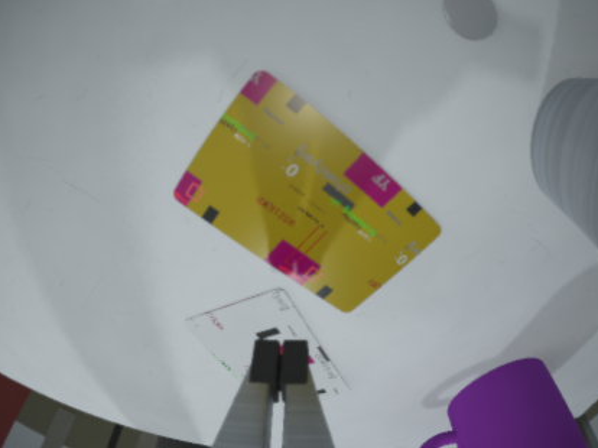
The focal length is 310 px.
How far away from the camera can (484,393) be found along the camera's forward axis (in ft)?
0.458

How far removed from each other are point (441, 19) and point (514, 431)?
0.633 feet

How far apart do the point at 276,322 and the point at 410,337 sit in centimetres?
6.5

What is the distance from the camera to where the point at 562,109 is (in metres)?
0.069

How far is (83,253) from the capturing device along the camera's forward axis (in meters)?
0.118

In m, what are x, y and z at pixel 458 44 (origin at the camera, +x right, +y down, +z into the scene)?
(0.049, -0.059, 0.077)

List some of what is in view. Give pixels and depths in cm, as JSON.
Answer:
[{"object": "coin", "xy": [470, 12], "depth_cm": 7.0}, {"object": "mug", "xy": [509, 447], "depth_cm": 10.3}, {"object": "card", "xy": [304, 197], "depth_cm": 10.2}]

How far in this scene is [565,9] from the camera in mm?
62

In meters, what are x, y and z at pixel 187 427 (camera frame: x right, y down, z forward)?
(-0.089, 0.153, 0.188)

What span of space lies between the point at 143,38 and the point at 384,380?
19.1 cm

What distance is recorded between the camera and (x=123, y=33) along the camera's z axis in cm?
7.8

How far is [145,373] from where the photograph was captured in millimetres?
156

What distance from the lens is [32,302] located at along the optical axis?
0.136 m

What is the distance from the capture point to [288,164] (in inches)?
3.84

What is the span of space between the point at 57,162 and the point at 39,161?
0.039 ft
